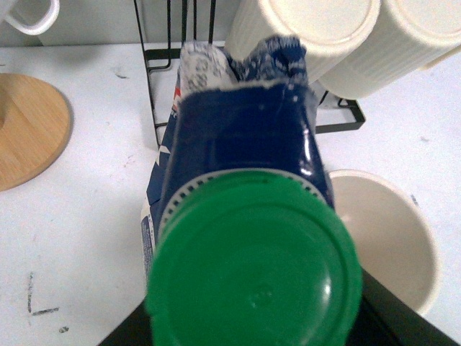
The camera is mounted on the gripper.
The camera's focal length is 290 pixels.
**What's the horizontal offset of the cup @ 390,230 from the tool tip in this view?
a: left by 11 centimetres
b: right by 11 centimetres**
b

**Looking at this frame, how far are the fingertips from the green cap?
a: 3 centimetres
b: 13 centimetres
c: 4 centimetres
d: 7 centimetres**
c

**How far ahead of your fingertips is the cup @ 390,230, counting only the way the gripper faces?
a: 8 centimetres
b: 4 centimetres**
a

